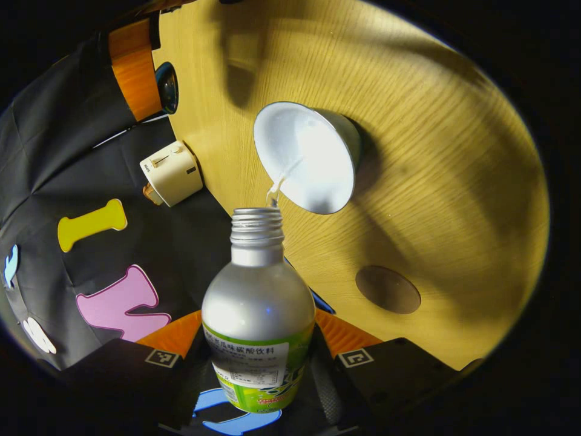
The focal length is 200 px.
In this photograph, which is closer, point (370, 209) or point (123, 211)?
point (370, 209)

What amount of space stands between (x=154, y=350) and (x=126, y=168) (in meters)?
0.931

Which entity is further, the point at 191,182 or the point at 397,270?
the point at 191,182

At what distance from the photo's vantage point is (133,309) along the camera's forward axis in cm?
35.5

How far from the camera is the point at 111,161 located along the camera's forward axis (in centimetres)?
56.9

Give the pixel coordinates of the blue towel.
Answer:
(320, 301)

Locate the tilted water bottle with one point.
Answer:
(257, 315)

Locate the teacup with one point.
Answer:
(305, 156)

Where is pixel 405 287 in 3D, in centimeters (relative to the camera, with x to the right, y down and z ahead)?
(15.8, 10.1, 21.1)

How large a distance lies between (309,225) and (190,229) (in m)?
0.464

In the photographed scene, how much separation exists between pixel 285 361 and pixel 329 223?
205 mm

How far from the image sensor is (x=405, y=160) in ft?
0.412

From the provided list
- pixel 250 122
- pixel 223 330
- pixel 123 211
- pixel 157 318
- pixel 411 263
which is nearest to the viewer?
pixel 223 330

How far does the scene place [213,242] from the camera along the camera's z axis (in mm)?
589

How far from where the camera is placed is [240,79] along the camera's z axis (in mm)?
189

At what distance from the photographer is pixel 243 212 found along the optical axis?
0.097m

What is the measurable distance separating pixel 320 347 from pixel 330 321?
1.24 inches

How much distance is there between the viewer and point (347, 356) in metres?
0.066

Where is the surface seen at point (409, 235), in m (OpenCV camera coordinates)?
(0.119, 0.018, 0.165)

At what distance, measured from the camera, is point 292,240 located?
0.391 metres
